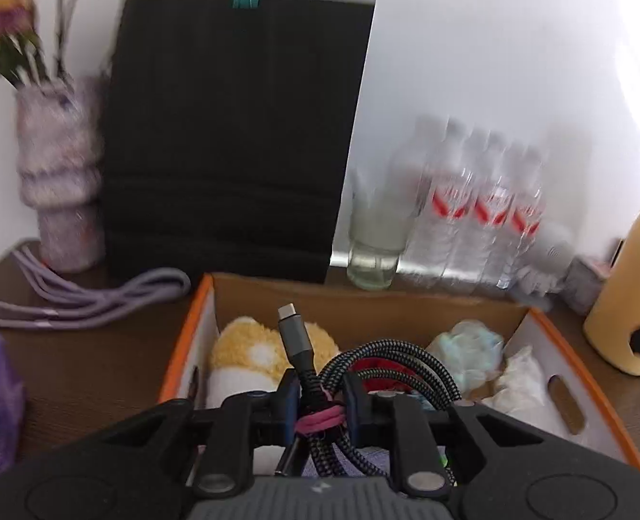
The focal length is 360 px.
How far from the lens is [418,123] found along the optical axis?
0.421 meters

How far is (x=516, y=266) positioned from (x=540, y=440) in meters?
0.485

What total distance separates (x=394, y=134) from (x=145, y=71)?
11.78 inches

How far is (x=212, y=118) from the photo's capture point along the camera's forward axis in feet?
1.007

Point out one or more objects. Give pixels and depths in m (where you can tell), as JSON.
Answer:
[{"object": "black paper bag", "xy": [228, 137], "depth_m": 0.315}, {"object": "orange-rimmed cardboard box", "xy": [185, 348], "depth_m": 0.212}, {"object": "yellow-and-white plush toy", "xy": [247, 352], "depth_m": 0.235}, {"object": "coiled grey braided cable", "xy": [387, 352]}]

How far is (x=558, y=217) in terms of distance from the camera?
1.601 feet

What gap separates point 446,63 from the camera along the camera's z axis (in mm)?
383

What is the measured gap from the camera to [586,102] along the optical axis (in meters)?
0.398

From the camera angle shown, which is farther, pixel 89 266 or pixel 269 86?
pixel 89 266

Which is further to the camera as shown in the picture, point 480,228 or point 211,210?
point 480,228

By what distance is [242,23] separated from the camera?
0.891 ft

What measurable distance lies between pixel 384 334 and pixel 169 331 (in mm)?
204

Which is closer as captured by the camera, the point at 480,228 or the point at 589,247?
the point at 480,228

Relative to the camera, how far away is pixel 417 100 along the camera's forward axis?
0.406 metres

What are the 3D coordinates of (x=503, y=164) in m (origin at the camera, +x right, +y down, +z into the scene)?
(0.241, -0.131, 0.420)

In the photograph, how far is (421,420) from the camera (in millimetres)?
81

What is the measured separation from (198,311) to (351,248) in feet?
0.802

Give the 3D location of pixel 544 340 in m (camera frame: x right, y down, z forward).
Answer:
(0.225, 0.076, 0.300)
